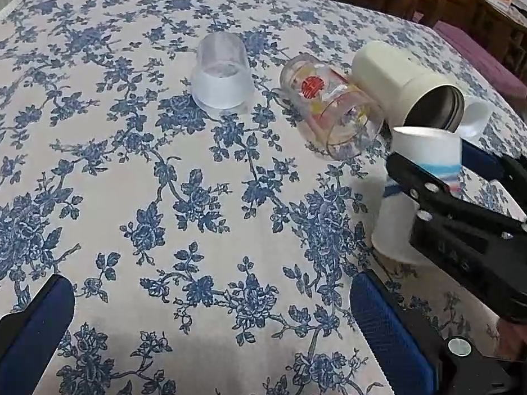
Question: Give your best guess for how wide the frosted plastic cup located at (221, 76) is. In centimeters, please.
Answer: 5.6

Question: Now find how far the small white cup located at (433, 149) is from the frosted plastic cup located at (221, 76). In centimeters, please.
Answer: 20.1

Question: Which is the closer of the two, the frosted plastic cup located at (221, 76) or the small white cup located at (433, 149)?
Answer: small white cup

